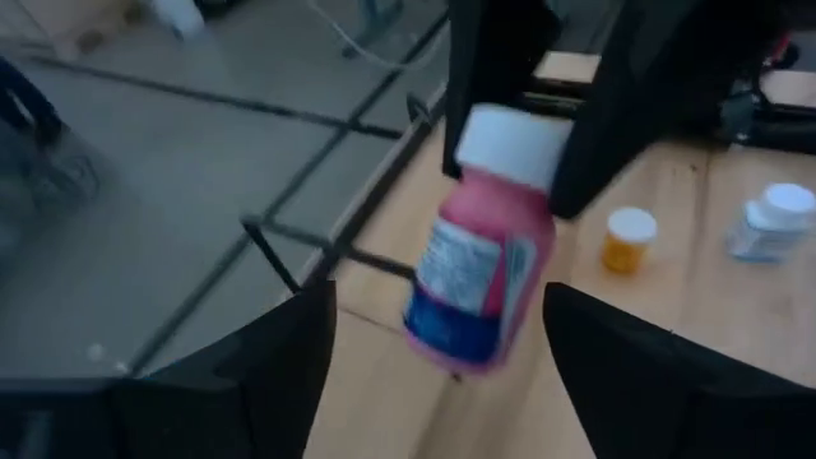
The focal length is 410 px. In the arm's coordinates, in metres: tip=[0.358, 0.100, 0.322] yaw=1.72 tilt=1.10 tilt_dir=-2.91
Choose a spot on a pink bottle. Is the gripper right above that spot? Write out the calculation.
Pink bottle: at (478, 262)
Spot straight below the gripper: (453, 329)
Offset right in the picture: about 0.010 m
Offset up in the picture: about 0.011 m
Picture right, in the arm's axes = (cos(yaw), sin(yaw)) = (cos(1.72), sin(1.72)) = (-0.149, 0.989)
Picture up, in the arm's axes = (-sin(yaw), cos(yaw)) = (-0.989, -0.149)
Move = offset right * picture right + offset up * picture up = 0.010 * (-0.149, 0.989) + 0.011 * (-0.989, -0.149) = (-0.012, 0.008) m
Target = tip + move = (0.358, 0.100) + (-0.012, 0.008) = (0.346, 0.108) m
Distance to move = sqrt((-0.012)^2 + 0.008^2) = 0.014 m
Lined up (within 0.02 m)? 0.014 < 0.02, so yes
